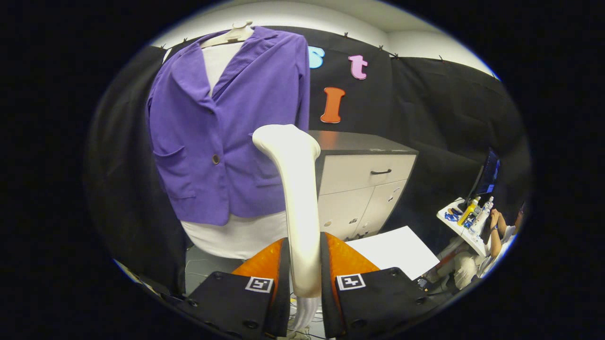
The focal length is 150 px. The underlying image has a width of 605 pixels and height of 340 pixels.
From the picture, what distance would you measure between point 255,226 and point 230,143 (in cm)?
27.9

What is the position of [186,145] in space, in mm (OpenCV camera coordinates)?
(-274, -81, 272)

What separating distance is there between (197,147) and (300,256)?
1.087 ft

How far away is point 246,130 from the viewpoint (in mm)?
310

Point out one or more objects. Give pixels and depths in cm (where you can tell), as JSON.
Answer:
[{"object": "cabinet", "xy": [364, 189], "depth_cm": 56.5}, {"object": "pale hanger", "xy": [231, 35]}, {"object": "garment steamer", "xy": [295, 189], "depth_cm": 14.0}, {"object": "purple jacket", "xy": [227, 127], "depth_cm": 28.7}, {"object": "white sheet", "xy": [397, 252], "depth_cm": 59.9}, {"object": "pale ribbed hose", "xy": [305, 314]}]

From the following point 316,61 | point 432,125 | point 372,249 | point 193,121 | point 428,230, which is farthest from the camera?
point 428,230

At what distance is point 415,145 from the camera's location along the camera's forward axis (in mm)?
1080

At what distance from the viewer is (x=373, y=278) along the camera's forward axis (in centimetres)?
6.1

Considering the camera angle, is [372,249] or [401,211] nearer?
[372,249]

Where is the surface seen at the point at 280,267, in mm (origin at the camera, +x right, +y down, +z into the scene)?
(-17, 71, 86)

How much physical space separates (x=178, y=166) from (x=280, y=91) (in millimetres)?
313

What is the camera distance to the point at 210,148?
11.45 inches

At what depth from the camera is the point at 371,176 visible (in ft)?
1.768

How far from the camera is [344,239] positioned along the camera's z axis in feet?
2.484

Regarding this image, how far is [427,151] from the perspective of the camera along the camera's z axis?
988 mm

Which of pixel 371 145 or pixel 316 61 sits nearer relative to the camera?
pixel 371 145

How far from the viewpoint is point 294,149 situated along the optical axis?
0.505 feet

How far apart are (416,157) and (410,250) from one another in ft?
1.863
